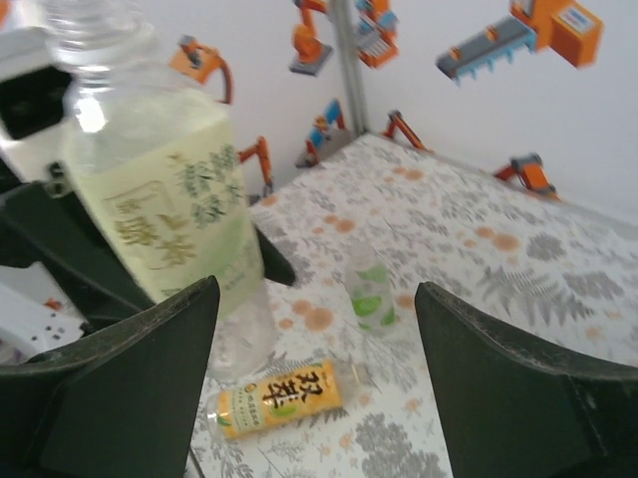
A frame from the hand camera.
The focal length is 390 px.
Is it pixel (131,234) or pixel (432,122) that's farther from the camera?
pixel (432,122)
Compare the depth of pixel (270,36) and pixel (340,109). Which is farther?
pixel (340,109)
Depth reading at pixel (368,338) (cm)? Round it. Leave out the unit.
59
Depth of pixel (385,44) from the viewer (cm)? Round it. Leave out the unit.
86
pixel (4,133) further than 30 cm from cam
Reply YES or NO.
NO
Between pixel (340,109) and pixel (270,36), how far is it (cm)? Round it. Leave out the unit.
27
